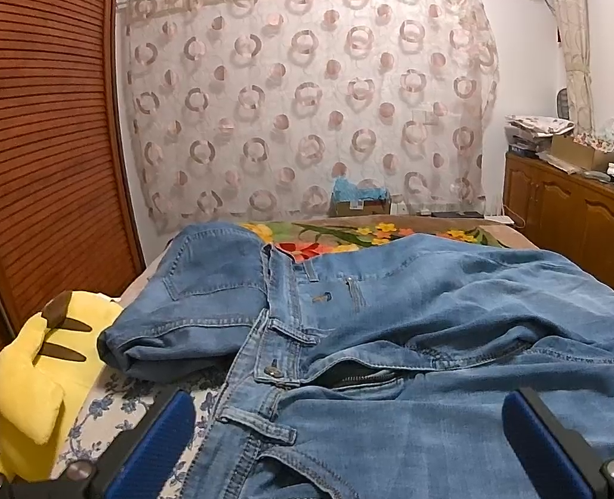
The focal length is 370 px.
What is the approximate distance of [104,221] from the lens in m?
1.12

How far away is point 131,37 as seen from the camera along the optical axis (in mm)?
1830

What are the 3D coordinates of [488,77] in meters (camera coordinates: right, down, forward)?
(1.108, -1.131, 1.942)

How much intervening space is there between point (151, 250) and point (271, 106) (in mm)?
1228

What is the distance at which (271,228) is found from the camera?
5.071 ft

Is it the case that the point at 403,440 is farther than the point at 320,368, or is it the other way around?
the point at 320,368

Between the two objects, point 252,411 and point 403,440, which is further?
point 252,411

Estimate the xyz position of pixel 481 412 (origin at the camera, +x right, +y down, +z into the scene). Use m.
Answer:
(0.136, 0.127, 0.244)

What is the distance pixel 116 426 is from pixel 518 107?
2609 millimetres

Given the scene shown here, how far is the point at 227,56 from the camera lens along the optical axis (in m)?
1.93

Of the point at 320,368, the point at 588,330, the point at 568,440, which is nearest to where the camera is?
the point at 568,440

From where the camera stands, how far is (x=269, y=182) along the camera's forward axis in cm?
222.7

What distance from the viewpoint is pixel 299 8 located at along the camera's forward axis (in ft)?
6.01

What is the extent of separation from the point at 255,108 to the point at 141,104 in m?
0.73

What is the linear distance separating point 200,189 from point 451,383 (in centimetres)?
214.7

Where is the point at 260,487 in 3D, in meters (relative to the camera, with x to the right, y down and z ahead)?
(-0.036, 0.160, 0.210)

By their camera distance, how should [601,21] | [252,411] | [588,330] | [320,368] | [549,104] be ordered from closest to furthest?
[252,411] < [320,368] < [588,330] < [601,21] < [549,104]

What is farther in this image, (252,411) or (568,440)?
(252,411)

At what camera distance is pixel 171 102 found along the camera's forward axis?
79.09 inches

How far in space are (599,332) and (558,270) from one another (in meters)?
0.17

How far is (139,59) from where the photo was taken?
1888 millimetres

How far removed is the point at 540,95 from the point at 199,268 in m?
2.52

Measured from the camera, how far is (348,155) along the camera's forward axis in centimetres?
217.5
